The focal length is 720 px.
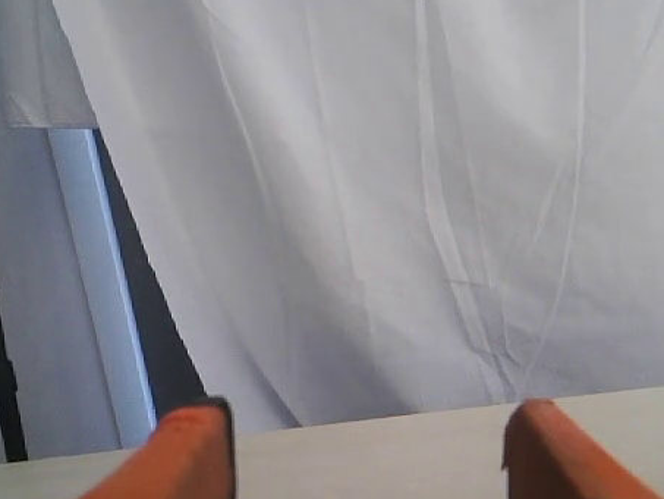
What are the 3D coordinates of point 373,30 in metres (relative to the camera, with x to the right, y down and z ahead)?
(0.044, -0.234, 0.774)

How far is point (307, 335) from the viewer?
87.1cm

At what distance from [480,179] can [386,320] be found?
0.20 m

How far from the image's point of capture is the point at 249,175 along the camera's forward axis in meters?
0.82

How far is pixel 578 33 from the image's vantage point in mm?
745

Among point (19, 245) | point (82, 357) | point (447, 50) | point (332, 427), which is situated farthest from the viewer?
point (82, 357)

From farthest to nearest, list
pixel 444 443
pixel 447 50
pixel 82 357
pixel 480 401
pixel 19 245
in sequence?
pixel 82 357, pixel 19 245, pixel 480 401, pixel 447 50, pixel 444 443

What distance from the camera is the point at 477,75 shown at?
0.77m

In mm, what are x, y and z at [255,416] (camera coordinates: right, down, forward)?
(-97, 214, 932)

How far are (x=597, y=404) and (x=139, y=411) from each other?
0.75m

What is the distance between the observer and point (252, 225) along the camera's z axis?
83.9cm

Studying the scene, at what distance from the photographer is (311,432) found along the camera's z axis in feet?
2.30

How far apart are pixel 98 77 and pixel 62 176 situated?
1.039ft

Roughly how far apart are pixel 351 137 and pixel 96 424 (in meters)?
0.65

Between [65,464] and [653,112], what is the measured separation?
69.3 centimetres

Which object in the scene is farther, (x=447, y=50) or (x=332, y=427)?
(x=447, y=50)

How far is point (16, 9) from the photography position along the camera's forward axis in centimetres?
82.4

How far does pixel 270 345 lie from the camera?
2.932 feet

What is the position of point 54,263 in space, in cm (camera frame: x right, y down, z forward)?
(-39.8, 2.0, 106.9)

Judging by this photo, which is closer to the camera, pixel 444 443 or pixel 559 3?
pixel 444 443

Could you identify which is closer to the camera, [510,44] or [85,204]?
[510,44]

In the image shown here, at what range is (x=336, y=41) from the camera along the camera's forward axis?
0.78 metres

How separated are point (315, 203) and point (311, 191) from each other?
14mm
